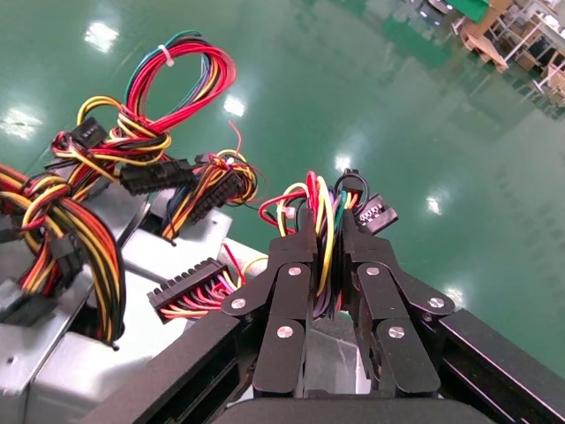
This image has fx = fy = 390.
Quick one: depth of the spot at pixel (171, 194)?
It's roughly 31.6 centimeters from the lens.

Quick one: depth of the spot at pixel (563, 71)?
It's roughly 549.7 centimeters from the lens.

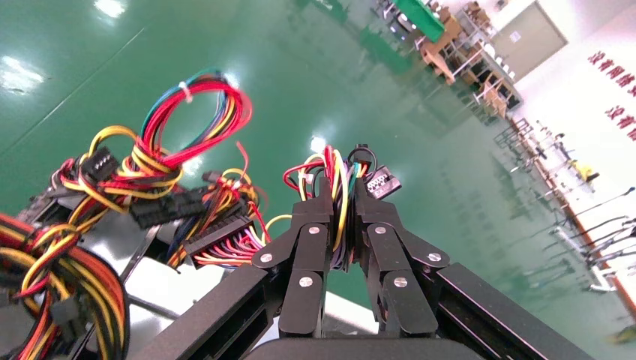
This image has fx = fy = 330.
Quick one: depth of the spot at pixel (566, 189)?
It's roughly 503.3 centimeters from the lens.

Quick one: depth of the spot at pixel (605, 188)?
It's roughly 454.7 centimeters from the lens.

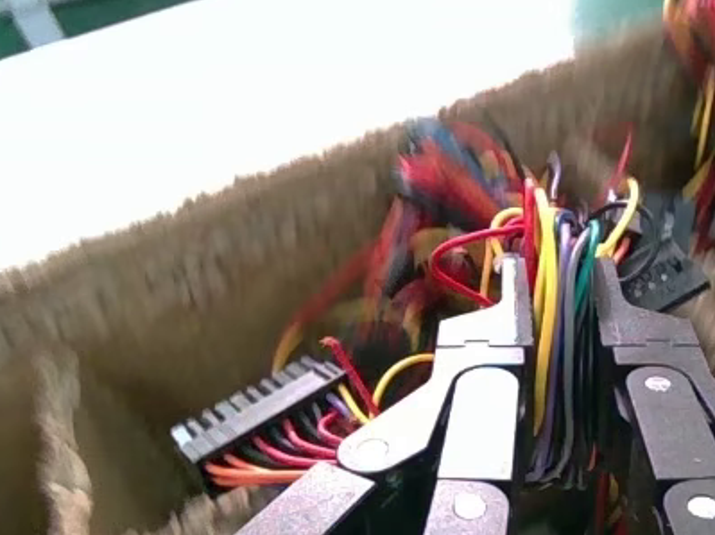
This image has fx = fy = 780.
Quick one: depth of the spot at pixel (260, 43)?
It's roughly 86.9 centimeters from the lens.

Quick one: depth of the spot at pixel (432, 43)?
It's roughly 79.2 centimeters from the lens.

